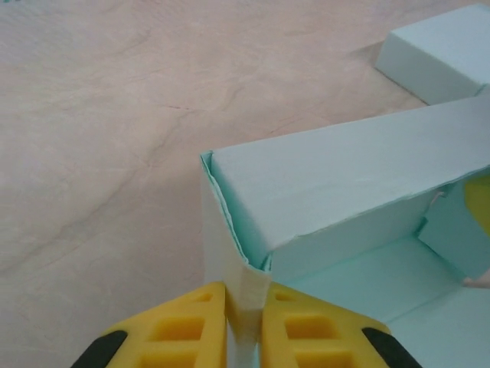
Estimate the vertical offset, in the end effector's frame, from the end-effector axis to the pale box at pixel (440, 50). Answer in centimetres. 6.3 cm up
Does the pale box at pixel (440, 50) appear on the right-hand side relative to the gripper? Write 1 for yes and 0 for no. 1
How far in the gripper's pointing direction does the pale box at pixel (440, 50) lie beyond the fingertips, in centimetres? 23.7 cm
